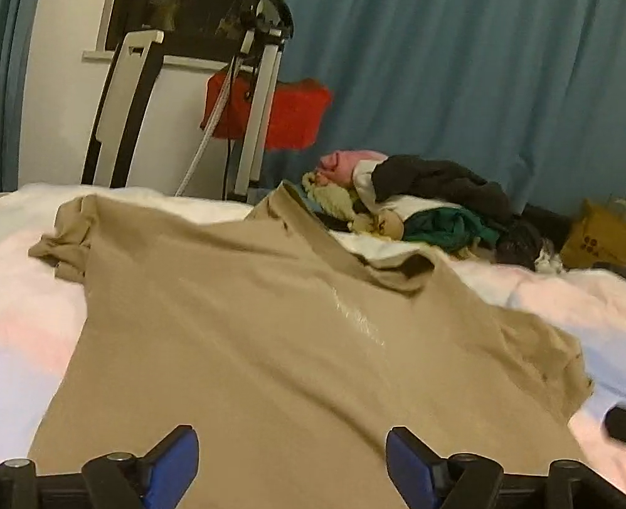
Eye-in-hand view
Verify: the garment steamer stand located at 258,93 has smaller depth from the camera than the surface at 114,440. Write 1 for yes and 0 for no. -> 0
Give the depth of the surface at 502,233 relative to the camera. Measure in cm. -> 145.1 centimetres
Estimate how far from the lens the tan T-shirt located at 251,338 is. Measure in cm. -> 36.2 centimetres
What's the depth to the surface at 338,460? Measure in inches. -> 10.6 inches
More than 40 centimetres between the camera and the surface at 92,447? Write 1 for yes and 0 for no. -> 0
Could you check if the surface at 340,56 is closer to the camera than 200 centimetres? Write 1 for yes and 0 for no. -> 1
